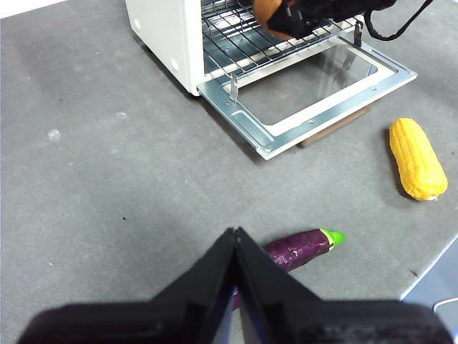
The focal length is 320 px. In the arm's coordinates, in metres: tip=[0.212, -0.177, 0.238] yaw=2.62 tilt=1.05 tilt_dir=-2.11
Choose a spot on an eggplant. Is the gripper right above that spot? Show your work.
Eggplant: pixel (293, 251)
Spot straight below the gripper: below the image
Gap right in the image ≈ 0.063 m
Gap up in the image ≈ 0.091 m
Image right, in the arm's axes = (cos(yaw), sin(yaw)) = (cos(2.62), sin(2.62)) = (-0.867, 0.498)
Image up, in the arm's axes = (-sin(yaw), cos(yaw)) = (-0.498, -0.867)
Move = gap right × image right + gap up × image up = 0.063 × (-0.867, 0.498) + 0.091 × (-0.498, -0.867) = (-0.100, -0.048) m
Goal = tip + move = (0.212, -0.177) + (-0.100, -0.048) = (0.112, -0.225) m
Length of the move = √((-0.100)² + (-0.048)²) = 0.111 m
Lined up (within 0.02 m)? 0.111 ≥ 0.02, so no
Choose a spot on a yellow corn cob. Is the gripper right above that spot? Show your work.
Yellow corn cob: pixel (424, 179)
Spot straight below the gripper: below the image
Gap right in the image ≈ 0.225 m
Gap up in the image ≈ 0.180 m
Image right, in the arm's axes = (cos(yaw), sin(yaw)) = (cos(2.62), sin(2.62)) = (-0.867, 0.498)
Image up, in the arm's axes = (-sin(yaw), cos(yaw)) = (-0.498, -0.867)
Move = gap right × image right + gap up × image up = 0.225 × (-0.867, 0.498) + 0.180 × (-0.498, -0.867) = (-0.285, -0.044) m
Goal = tip + move = (0.212, -0.177) + (-0.285, -0.044) = (-0.073, -0.221) m
Length of the move = √((-0.285)² + (-0.044)²) = 0.288 m
Lined up (within 0.02 m)? 0.288 ≥ 0.02, so no
